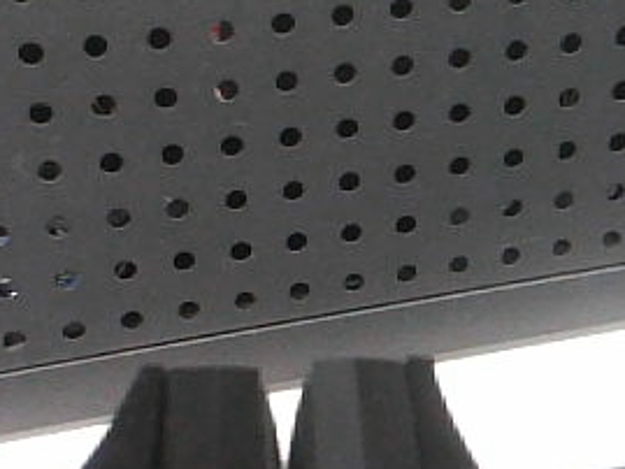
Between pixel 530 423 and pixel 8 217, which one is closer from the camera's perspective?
pixel 8 217

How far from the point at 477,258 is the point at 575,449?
0.207 ft

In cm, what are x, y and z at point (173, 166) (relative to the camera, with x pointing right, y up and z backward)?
(-3.6, 1.8, -29.9)

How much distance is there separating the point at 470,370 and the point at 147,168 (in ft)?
0.384

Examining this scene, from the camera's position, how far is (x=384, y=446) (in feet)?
0.306

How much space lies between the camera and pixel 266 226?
1.026 ft

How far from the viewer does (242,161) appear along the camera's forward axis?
0.303m

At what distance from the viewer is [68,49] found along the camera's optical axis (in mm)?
279

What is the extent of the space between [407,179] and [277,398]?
2.99 inches

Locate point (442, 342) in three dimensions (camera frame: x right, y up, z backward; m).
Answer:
(0.039, -0.032, -0.344)

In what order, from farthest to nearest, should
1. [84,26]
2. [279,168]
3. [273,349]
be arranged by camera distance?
[273,349], [279,168], [84,26]

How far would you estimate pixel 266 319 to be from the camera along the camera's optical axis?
326mm

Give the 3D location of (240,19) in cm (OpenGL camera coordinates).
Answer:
(-1.8, 5.5, -28.6)

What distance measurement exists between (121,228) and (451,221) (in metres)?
0.094

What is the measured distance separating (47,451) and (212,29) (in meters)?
0.126

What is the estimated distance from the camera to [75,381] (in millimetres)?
321

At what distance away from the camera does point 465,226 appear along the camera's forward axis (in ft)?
1.074

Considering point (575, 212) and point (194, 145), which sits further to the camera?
point (575, 212)

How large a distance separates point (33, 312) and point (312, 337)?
0.079 meters

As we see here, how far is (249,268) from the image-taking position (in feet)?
1.041

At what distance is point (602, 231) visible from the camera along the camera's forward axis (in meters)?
0.338

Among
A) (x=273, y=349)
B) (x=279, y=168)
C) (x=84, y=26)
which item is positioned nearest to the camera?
(x=84, y=26)

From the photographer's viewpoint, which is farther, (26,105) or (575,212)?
(575,212)
